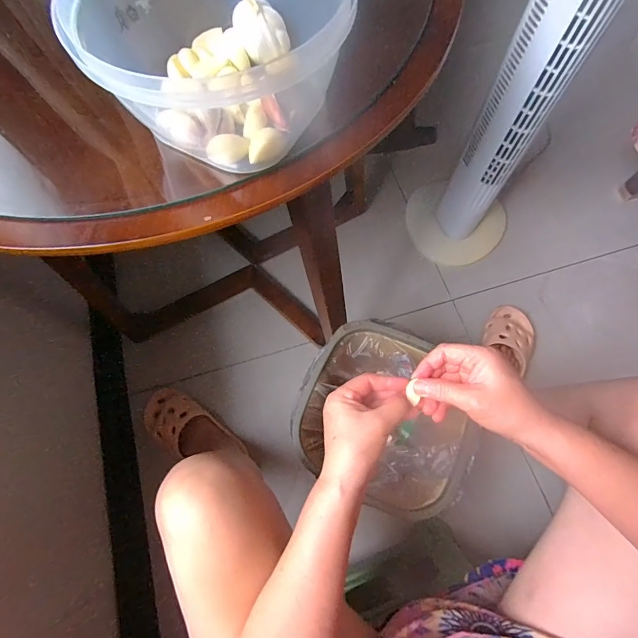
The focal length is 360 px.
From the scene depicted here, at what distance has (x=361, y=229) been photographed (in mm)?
904

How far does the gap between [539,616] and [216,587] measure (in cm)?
32.8

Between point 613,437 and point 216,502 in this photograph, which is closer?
point 216,502

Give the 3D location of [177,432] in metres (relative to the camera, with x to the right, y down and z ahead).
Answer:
(-0.278, 0.224, 0.702)

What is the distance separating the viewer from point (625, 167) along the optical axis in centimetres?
93.4

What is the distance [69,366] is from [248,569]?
572 mm

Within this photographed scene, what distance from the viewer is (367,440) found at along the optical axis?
300 mm

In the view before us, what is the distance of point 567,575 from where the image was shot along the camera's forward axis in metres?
0.356

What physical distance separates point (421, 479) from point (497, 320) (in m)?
0.457

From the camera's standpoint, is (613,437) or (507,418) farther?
(613,437)

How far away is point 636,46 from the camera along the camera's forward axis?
1323mm

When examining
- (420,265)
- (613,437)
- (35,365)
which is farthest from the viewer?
(420,265)

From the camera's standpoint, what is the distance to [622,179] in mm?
942

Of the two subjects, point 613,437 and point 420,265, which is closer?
point 613,437

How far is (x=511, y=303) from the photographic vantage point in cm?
84.9

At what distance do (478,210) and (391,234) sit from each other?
0.215m

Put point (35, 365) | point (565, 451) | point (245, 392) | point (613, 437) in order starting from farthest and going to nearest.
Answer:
point (245, 392) > point (35, 365) > point (613, 437) > point (565, 451)

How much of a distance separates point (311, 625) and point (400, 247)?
79.1 centimetres

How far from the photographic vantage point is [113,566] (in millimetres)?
611

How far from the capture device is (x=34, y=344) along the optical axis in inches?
24.20

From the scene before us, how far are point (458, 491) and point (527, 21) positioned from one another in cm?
62.8

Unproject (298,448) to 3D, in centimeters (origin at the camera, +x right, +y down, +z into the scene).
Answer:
(-2.7, 17.5, 48.3)

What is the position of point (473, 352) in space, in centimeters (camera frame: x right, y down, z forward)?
(13.7, 3.0, 31.7)
